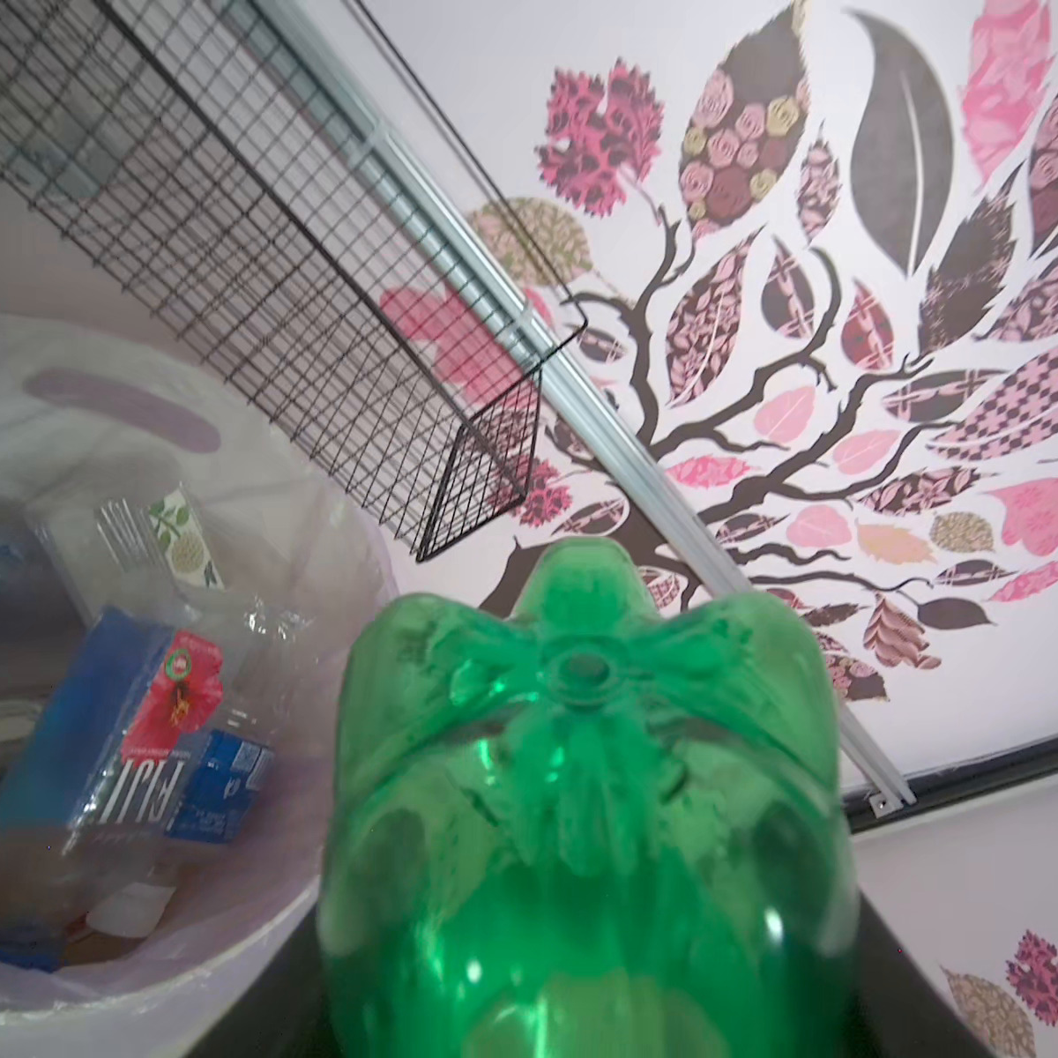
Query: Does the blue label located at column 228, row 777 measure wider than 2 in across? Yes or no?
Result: No
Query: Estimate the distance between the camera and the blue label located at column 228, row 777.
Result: 11.6 in
